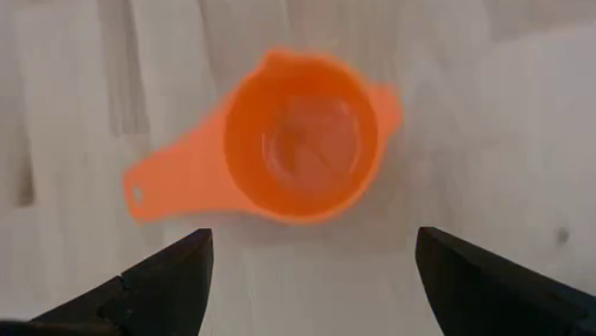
| pixel (446,275) observed depth | 9 cm |
| the flat handle located at (176,182) z-depth | 18 cm |
| sensor-to-orange cup located at (302,141) distance | 20 cm |
| pixel (187,101)-pixel (571,82) closer to camera | pixel (571,82) |
| 3D distance between the orange cup located at (302,141) and pixel (446,275) | 12 cm |
